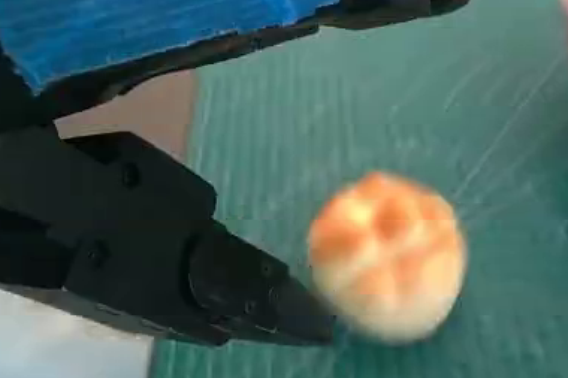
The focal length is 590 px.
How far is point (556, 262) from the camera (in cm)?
30.0
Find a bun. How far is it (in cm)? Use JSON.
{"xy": [387, 256], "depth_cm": 24.5}
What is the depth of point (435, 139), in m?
0.362
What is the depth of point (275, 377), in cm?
27.3
